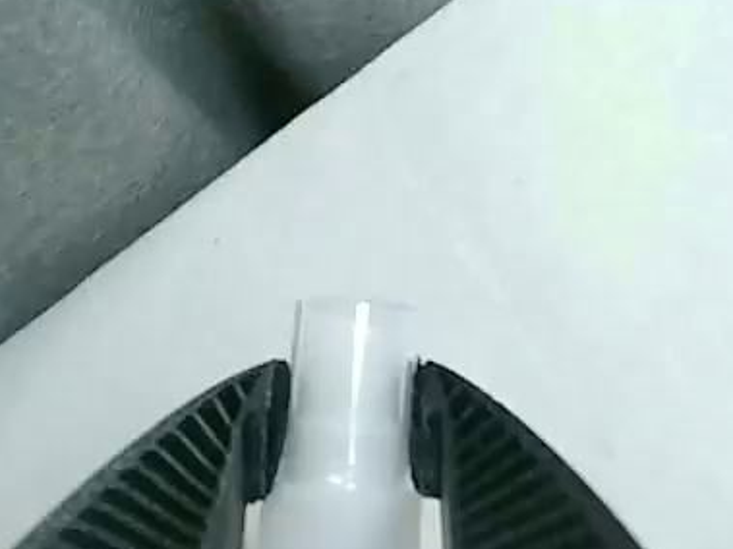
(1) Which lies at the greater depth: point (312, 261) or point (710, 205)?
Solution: Point (312, 261)
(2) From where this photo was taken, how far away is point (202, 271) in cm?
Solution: 42cm
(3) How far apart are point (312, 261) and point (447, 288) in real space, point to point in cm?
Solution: 7cm
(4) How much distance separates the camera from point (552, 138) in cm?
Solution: 36cm
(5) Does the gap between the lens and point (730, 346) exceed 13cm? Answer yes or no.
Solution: Yes
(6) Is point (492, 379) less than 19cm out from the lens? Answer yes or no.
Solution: No
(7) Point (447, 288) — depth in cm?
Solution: 36cm
